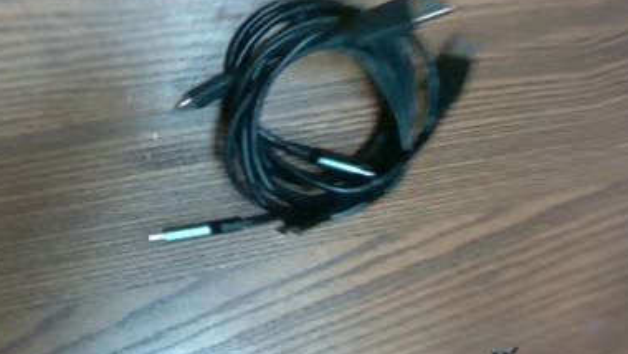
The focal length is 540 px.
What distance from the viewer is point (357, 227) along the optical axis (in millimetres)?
313

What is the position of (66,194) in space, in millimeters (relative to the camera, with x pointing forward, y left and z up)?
(257, 125, -9)

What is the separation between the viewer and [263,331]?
306 mm

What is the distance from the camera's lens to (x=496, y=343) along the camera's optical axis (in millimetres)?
360

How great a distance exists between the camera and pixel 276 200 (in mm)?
287

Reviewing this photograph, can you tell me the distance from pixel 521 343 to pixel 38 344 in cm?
29.7

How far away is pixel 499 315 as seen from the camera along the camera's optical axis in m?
0.357

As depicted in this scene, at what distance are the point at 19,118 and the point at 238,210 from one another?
12.1 centimetres

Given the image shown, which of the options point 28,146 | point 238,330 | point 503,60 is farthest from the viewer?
point 503,60

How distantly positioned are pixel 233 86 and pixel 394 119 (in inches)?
3.63

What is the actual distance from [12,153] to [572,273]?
342mm

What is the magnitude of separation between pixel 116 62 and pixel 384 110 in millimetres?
145

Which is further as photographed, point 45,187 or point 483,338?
point 483,338

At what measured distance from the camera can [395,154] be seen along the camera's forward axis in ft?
1.011

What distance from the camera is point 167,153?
27.0 cm

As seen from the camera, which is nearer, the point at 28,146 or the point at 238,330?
the point at 28,146

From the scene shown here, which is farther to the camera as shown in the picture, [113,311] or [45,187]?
[113,311]

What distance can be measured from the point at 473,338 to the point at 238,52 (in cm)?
23.0

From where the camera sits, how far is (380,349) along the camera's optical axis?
0.333m

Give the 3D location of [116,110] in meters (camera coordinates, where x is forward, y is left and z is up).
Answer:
(0.258, 0.099, 0.034)

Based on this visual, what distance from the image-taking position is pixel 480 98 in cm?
32.4

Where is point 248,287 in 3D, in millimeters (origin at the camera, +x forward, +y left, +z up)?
(298, 37, -62)

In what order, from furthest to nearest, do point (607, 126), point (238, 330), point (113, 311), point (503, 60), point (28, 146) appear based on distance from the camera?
point (607, 126) → point (503, 60) → point (238, 330) → point (113, 311) → point (28, 146)
